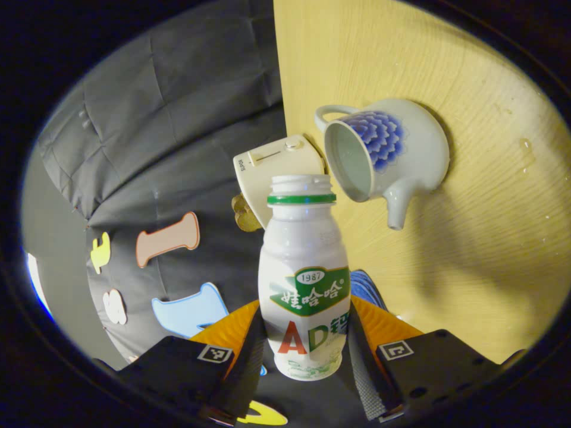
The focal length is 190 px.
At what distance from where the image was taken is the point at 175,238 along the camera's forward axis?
1.875 ft

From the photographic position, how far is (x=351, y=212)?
36.0 centimetres

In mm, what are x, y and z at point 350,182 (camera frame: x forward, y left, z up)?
(153, -55, 30)

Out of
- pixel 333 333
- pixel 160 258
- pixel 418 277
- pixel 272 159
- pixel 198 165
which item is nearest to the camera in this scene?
pixel 333 333

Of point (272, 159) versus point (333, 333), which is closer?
point (333, 333)

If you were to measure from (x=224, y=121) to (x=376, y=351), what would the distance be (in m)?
0.946

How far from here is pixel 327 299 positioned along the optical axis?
9.1cm

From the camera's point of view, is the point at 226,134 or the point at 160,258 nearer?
the point at 160,258

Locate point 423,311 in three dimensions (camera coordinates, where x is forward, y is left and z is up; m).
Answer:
(0.198, -0.208, -0.171)

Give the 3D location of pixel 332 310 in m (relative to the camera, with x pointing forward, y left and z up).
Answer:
(0.093, -0.026, -0.062)

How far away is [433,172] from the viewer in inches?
3.98

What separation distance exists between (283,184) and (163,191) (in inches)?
30.75

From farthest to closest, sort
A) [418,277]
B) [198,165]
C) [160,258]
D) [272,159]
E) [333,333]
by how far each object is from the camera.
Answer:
1. [198,165]
2. [160,258]
3. [272,159]
4. [418,277]
5. [333,333]

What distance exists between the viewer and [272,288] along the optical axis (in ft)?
0.315

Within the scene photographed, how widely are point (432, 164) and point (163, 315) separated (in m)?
0.767

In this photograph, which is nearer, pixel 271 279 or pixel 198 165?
pixel 271 279

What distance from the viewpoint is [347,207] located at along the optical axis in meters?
0.369

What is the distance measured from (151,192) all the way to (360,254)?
2.767 ft

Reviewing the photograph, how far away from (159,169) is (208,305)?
715mm

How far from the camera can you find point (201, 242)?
55.0cm

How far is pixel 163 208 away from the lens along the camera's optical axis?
0.643 m

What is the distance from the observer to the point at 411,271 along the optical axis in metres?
0.216
